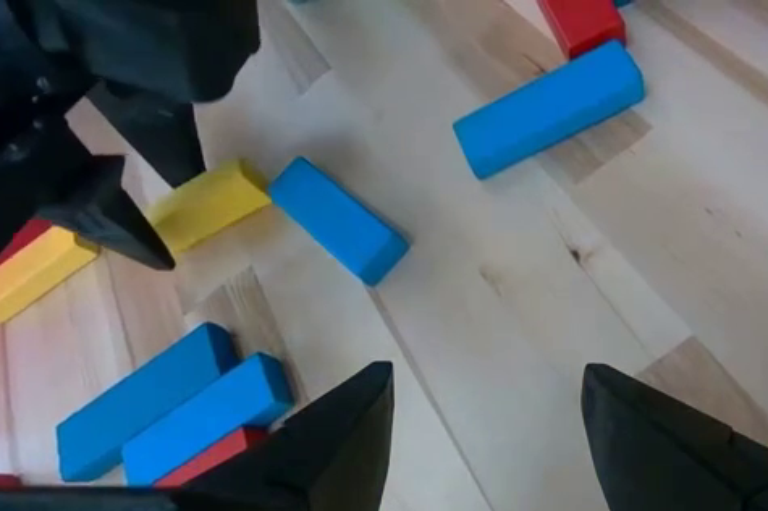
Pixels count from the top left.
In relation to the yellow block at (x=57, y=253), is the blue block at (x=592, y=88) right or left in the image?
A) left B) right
B

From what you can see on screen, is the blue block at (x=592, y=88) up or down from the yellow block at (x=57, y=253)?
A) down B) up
B

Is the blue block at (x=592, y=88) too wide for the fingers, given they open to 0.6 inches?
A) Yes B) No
A

